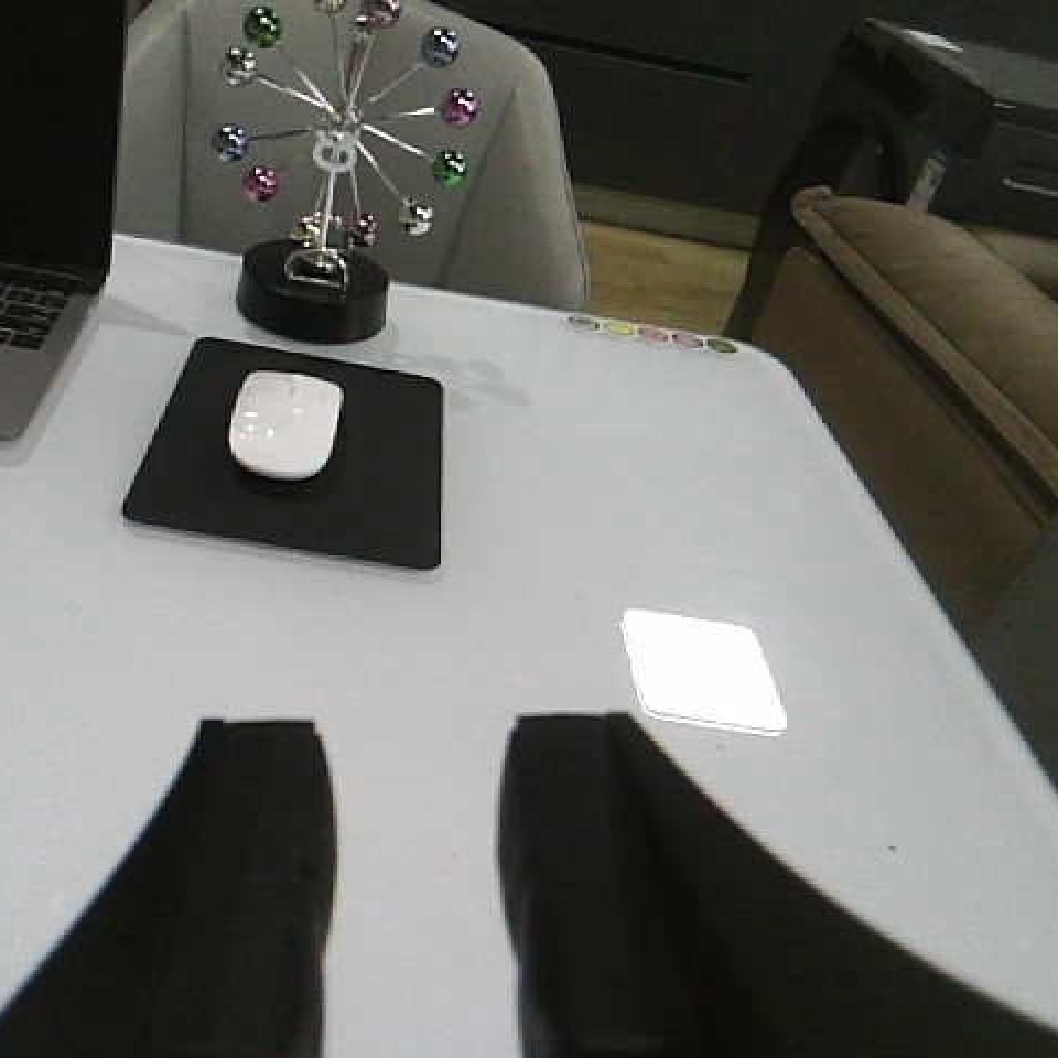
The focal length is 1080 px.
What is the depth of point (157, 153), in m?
0.922
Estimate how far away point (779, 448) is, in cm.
73.4
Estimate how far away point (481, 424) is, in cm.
68.7
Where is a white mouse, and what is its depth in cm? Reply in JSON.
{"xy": [283, 413], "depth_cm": 60.6}
